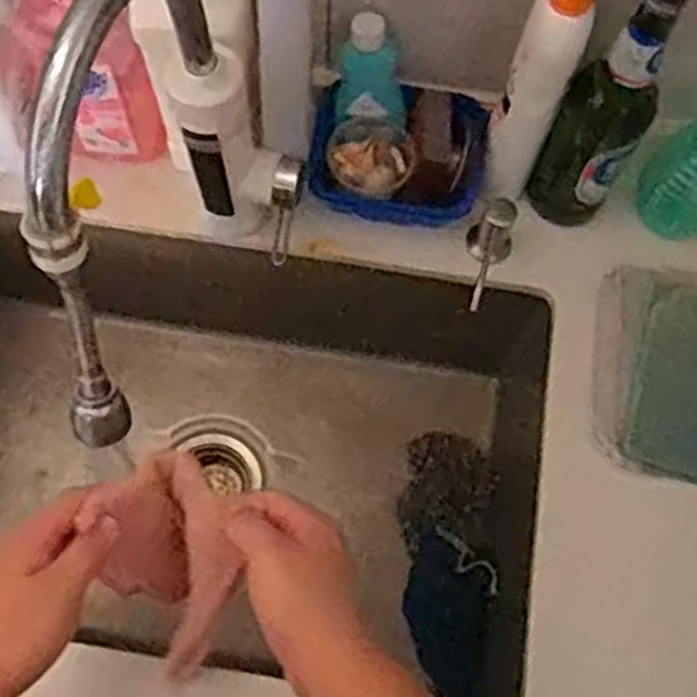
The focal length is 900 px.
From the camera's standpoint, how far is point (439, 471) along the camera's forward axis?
930 millimetres

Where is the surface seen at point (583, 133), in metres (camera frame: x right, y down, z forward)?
(0.184, -0.168, 0.697)

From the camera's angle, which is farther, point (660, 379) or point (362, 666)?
point (660, 379)

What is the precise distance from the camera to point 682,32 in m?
0.695

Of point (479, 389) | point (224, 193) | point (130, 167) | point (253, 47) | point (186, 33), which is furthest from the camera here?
point (479, 389)

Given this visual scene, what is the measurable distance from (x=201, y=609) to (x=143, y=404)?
1.329ft

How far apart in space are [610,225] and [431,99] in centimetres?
19.5

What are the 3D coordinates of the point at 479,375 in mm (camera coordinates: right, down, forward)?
(135, 28, 929)

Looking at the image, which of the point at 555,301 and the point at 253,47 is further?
the point at 555,301

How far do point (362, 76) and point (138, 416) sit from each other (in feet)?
1.459

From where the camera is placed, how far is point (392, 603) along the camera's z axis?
0.914 meters

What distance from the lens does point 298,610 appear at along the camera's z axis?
1.673 ft

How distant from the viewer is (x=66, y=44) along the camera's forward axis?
1.418 ft

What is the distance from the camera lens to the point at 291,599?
51.3cm

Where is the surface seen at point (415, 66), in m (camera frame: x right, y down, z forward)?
(0.058, -0.243, 0.766)

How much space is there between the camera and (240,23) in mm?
634

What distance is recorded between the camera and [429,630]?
2.901ft

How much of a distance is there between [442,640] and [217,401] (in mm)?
344

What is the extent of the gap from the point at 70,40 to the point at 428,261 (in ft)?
1.407

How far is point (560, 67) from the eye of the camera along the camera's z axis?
25.16 inches

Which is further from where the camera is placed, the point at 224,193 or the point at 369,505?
the point at 369,505

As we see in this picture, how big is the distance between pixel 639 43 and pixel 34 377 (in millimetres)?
672

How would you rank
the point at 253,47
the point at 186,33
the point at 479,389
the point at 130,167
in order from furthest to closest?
1. the point at 479,389
2. the point at 130,167
3. the point at 253,47
4. the point at 186,33
